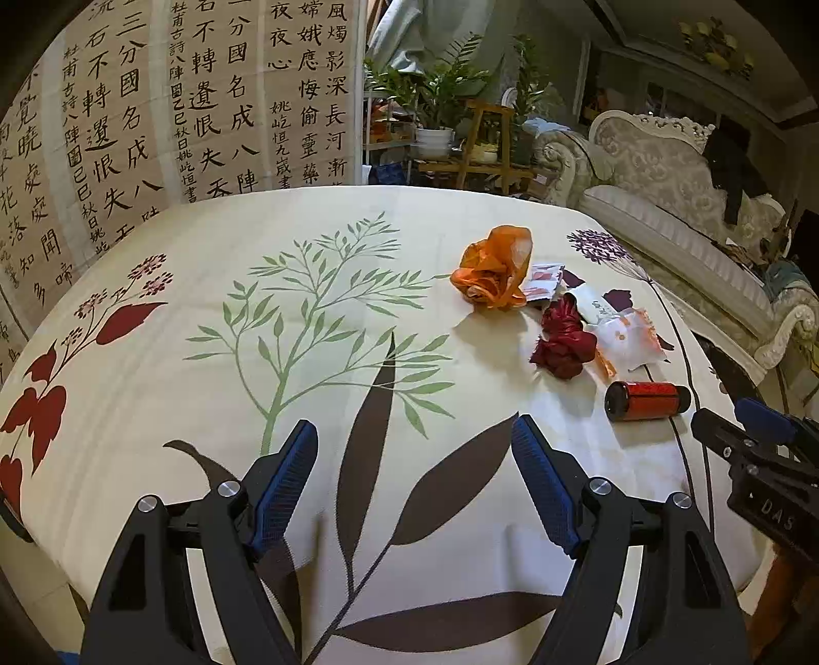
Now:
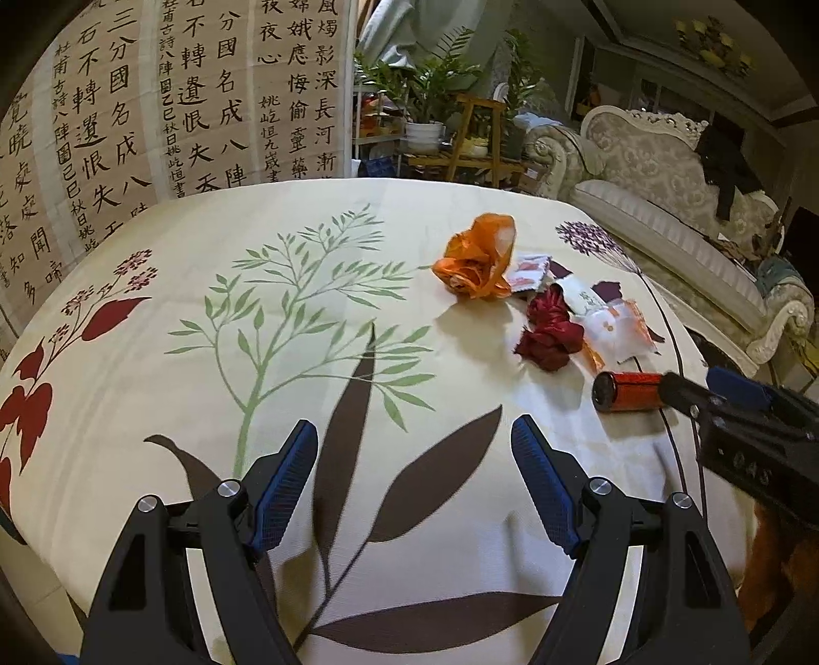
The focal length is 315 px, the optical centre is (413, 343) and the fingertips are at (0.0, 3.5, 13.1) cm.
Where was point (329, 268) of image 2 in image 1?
[347, 277]
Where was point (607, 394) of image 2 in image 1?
[620, 403]
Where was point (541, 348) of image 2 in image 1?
[556, 357]
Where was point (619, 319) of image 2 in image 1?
[630, 328]
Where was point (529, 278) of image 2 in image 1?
[542, 288]
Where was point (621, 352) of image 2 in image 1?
[632, 360]
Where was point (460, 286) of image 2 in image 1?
[477, 296]
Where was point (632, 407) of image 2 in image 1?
[644, 416]
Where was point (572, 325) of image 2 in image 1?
[585, 334]
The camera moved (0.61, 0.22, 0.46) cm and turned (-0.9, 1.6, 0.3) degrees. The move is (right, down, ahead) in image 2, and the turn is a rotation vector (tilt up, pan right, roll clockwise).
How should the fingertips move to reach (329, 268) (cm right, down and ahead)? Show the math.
In image 1: (347, 277)
Lens distortion: small
Without the rotation = (347, 277) rotated by (0.9, -1.6, -0.3) degrees = (337, 272)
Disparity in x = 337 - 329 = 8 px, too small to triangulate
Depth ≈ 23.7 cm
Right of the camera ≈ -6.6 cm
Down from the camera ≈ -5.9 cm
From the fingertips = (right, down, depth) - fingertips = (-6.6, -5.9, 23.7) - (0.0, 3.5, 13.1) = (-6.6, -9.4, 10.6) cm
Between the fingers? no
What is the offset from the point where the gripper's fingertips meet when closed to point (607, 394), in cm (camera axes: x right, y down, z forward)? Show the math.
In image 1: (620, 403)
Lens distortion: too large to triangulate
Depth ≈ 15.3 cm
Right of the camera ≈ 11.1 cm
Down from the camera ≈ 2.9 cm
From the fingertips = (right, down, depth) - fingertips = (11.1, 2.9, 15.3) - (0.0, 3.5, 13.1) = (11.1, -0.6, 2.2) cm
Between the fingers? no
